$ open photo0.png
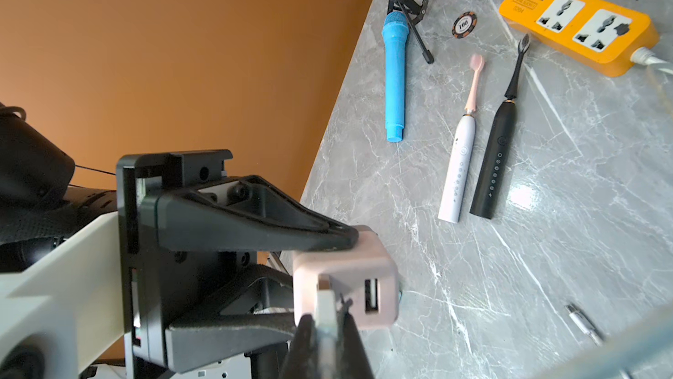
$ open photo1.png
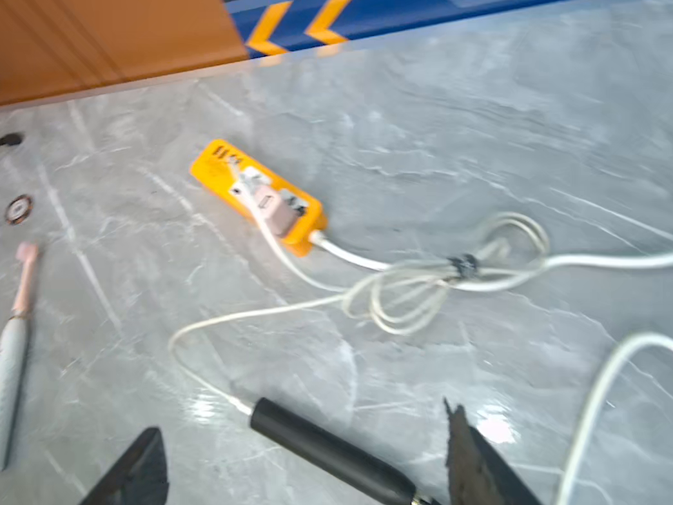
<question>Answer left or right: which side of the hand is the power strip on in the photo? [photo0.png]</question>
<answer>right</answer>
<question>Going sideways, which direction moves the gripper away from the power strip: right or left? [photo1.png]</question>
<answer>right</answer>
